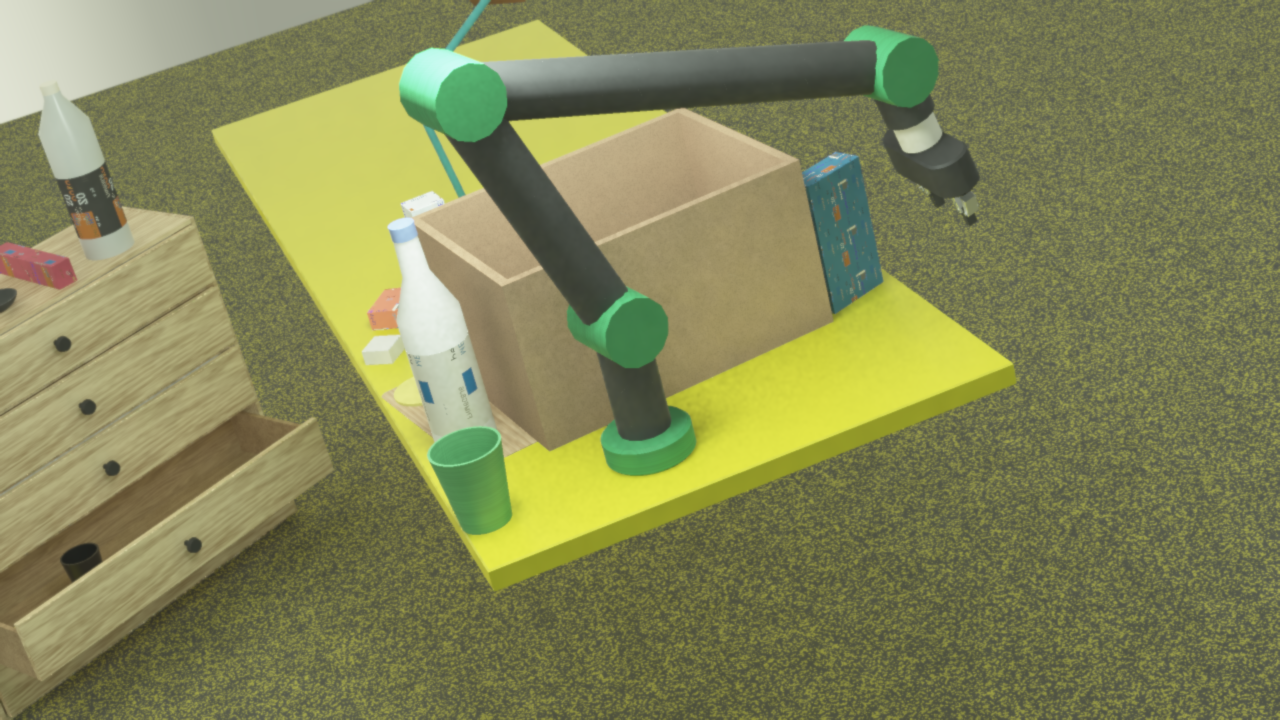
Of point (497, 290) and point (371, 29), the one farther from the camera is point (371, 29).
The Euclidean distance from the bottle @ (437, 342) to the box @ (843, 228) measures 0.5 m.
Between point (263, 691) and the block @ (383, 350), the one more in the foreground is the block @ (383, 350).
